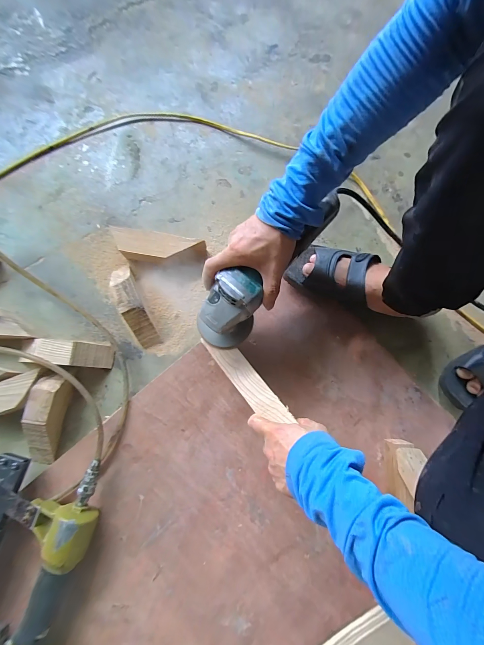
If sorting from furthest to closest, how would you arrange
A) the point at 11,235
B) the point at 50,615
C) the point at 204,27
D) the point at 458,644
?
the point at 204,27 > the point at 11,235 > the point at 50,615 > the point at 458,644

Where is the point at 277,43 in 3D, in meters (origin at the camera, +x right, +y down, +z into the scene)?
(0.086, -0.675, 0.663)

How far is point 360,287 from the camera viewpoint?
0.461m

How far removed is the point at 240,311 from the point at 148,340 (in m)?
0.205

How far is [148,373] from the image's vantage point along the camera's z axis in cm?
49.7

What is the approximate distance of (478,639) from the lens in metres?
0.162

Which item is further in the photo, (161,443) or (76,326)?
(76,326)

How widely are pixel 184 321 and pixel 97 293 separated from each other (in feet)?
0.572

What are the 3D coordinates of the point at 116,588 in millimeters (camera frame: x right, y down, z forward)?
(-191, 404, 419)

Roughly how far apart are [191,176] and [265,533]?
2.229ft

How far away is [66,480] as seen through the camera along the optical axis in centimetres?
44.1

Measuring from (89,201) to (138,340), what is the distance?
317 mm

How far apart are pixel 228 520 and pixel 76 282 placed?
50.0 centimetres

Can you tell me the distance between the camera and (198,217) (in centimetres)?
56.0

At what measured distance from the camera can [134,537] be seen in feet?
1.429

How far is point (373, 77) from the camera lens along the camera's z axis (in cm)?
26.2

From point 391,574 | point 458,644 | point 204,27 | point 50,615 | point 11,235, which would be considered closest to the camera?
point 458,644

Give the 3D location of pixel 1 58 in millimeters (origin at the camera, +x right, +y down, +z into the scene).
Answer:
(-572, -628, 653)

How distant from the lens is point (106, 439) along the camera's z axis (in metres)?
0.453

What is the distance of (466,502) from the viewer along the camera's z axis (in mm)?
234

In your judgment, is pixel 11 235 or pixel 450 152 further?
pixel 11 235

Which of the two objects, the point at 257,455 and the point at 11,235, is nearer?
the point at 257,455

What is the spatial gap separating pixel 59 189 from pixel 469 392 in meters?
0.880
